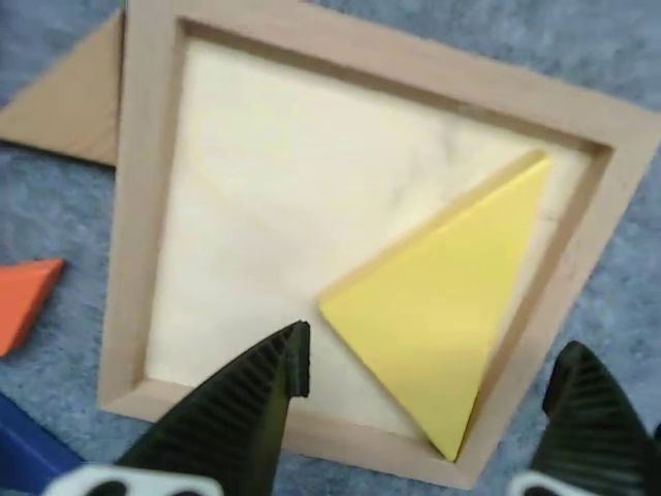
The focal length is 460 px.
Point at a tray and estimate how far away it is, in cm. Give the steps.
Position in the image: (145, 207)
Endpoints: (117, 187), (581, 290)
Apparent size = √((581 − 117)² + (290 − 187)²) = 475 px
Real size ≈ 12.0 cm
Depth = focal length × real size ÷ apparent size = 460 × 12.0 ÷ 475 = 11.6 cm
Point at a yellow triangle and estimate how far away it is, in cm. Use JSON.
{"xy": [444, 310], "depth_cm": 12.4}
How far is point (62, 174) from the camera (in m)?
0.122
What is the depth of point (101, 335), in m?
0.141
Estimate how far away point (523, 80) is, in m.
0.102
